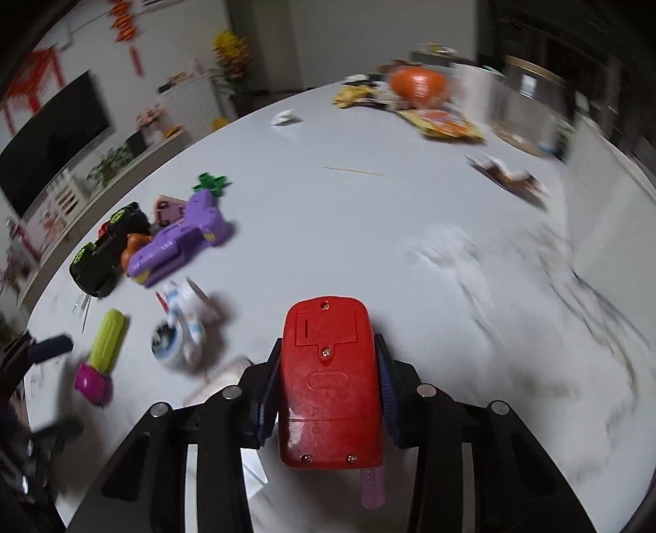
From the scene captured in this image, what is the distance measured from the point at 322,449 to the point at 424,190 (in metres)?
0.203

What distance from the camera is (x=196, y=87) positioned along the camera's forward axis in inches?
64.81

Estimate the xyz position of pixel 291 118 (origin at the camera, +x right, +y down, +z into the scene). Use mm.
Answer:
(-60, -256, 324)

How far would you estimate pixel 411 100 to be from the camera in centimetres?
29.9

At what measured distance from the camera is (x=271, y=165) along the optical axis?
249 mm

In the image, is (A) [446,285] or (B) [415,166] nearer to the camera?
(A) [446,285]

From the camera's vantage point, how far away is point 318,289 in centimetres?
15.1

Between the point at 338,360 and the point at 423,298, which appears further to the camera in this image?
the point at 423,298

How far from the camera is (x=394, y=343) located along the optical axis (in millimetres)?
126

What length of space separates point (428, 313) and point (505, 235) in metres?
0.101

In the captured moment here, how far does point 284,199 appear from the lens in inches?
8.18

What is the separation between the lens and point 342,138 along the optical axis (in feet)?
0.892

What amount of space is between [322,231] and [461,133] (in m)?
0.236

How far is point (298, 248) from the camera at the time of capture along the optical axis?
172 mm

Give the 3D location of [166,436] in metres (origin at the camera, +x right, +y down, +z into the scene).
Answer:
(-0.047, 0.043, 0.051)

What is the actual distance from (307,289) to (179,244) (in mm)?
107

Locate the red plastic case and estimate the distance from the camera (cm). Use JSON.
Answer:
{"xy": [328, 381], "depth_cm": 8.7}

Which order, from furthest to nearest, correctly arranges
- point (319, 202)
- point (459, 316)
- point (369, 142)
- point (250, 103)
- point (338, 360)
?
point (250, 103) → point (369, 142) → point (319, 202) → point (459, 316) → point (338, 360)
